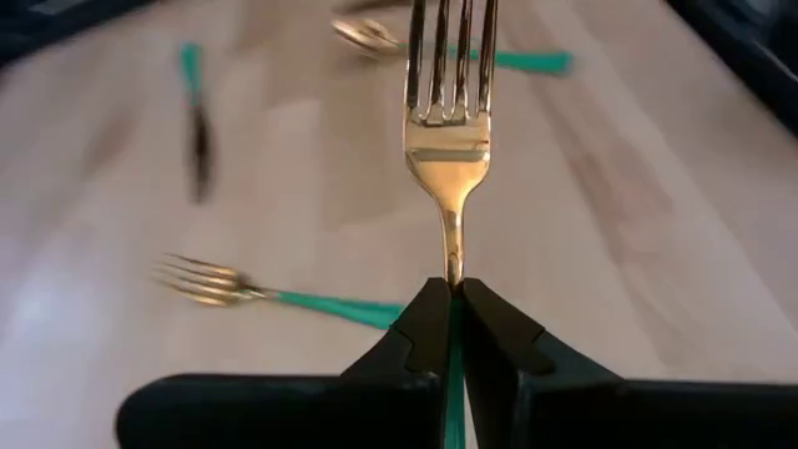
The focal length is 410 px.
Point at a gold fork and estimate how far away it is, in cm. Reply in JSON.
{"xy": [447, 135], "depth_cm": 11.0}
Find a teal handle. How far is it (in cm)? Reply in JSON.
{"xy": [372, 313], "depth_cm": 19.5}
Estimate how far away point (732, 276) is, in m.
0.159
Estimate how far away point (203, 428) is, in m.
0.036
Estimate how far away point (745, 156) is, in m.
0.185
